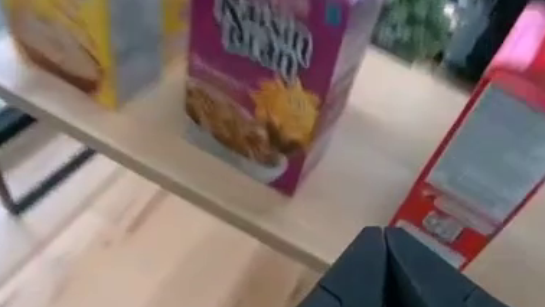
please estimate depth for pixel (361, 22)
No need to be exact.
About 19 centimeters.

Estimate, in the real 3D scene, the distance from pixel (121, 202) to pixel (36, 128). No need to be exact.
About 11 centimeters.

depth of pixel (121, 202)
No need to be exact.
About 42 centimeters.

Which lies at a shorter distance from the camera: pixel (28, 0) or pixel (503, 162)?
Pixel (503, 162).

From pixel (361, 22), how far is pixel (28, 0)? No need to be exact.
About 18 centimeters.

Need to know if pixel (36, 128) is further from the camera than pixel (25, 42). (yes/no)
Yes.

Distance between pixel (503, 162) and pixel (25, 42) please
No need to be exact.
About 26 centimeters.

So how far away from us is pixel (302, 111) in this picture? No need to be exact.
About 22 centimeters.

